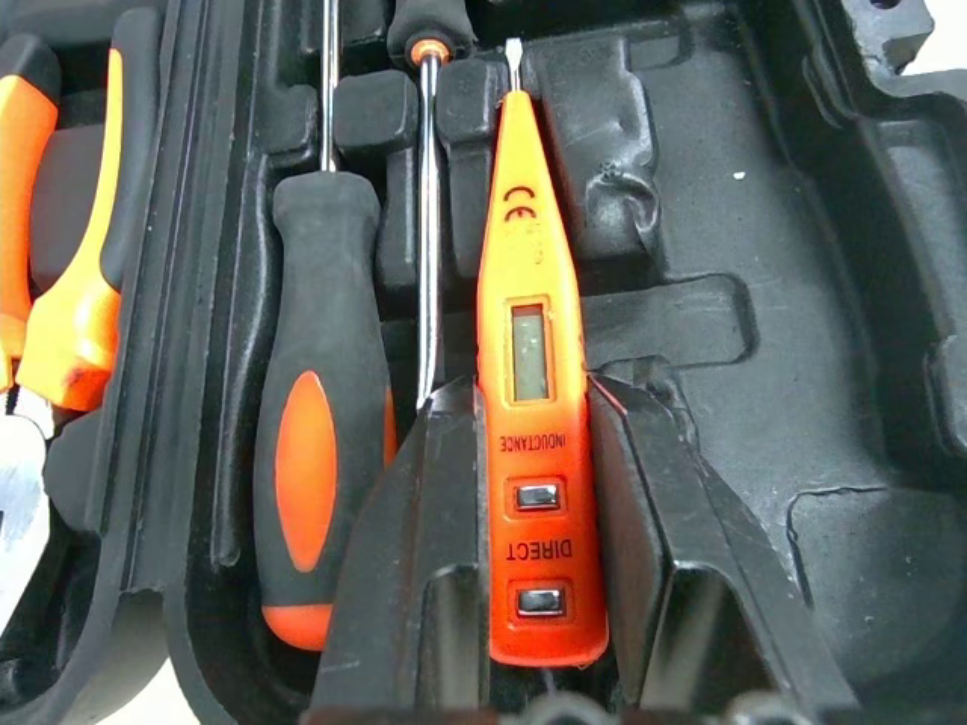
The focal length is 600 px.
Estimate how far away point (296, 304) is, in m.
0.11
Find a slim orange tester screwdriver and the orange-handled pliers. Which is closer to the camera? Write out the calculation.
Slim orange tester screwdriver: at (531, 364), depth ≈ 9.1 cm
Orange-handled pliers: at (73, 320), depth ≈ 11.7 cm
Comparison: 9.1 < 11.7
Answer: slim orange tester screwdriver
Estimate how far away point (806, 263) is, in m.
0.12
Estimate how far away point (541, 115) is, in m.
0.12
